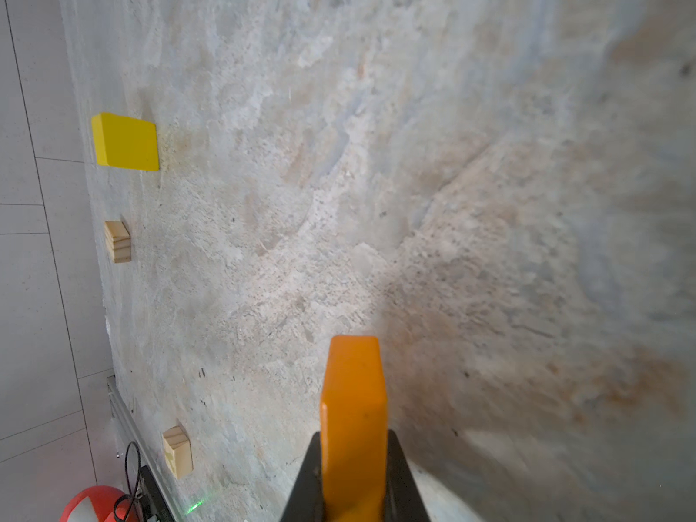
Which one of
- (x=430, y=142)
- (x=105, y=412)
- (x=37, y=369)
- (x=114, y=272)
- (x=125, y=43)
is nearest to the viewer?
(x=430, y=142)

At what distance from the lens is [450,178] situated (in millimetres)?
77

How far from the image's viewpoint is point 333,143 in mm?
104

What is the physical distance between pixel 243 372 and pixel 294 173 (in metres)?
0.114

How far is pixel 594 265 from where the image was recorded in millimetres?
58

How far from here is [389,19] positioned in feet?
0.278

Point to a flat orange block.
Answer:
[352, 389]

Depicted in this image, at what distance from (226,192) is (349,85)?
9.2cm

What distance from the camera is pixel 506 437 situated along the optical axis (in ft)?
0.235

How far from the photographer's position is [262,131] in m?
0.132

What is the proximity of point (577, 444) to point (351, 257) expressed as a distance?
7.6cm

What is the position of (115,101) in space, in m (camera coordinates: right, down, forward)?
(-0.205, -0.132, 0.276)

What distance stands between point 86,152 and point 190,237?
329mm

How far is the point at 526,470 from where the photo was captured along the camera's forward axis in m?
0.069

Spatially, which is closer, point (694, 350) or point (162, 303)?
point (694, 350)

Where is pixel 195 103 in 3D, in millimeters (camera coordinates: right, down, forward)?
(-84, -81, 172)

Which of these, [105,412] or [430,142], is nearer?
[430,142]

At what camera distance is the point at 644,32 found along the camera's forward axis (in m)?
0.052
